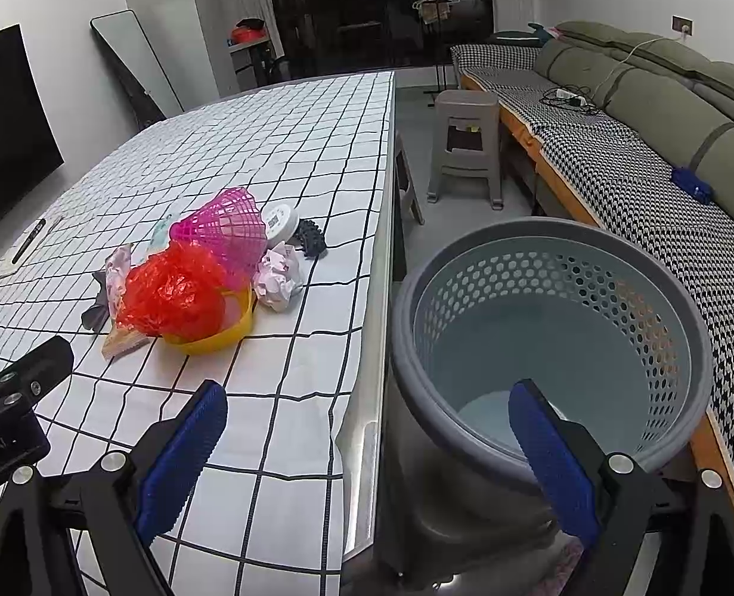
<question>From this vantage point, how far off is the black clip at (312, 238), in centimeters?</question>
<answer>around 29.2 cm</answer>
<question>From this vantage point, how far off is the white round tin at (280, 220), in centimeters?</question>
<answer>around 30.1 cm</answer>
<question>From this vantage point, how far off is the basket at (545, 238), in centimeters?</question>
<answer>around 33.7 cm</answer>
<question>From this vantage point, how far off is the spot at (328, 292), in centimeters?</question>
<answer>around 25.6 cm</answer>
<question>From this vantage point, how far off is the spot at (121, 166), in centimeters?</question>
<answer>around 67.7 cm</answer>
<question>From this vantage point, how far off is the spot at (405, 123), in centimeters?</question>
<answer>around 263.6 cm</answer>
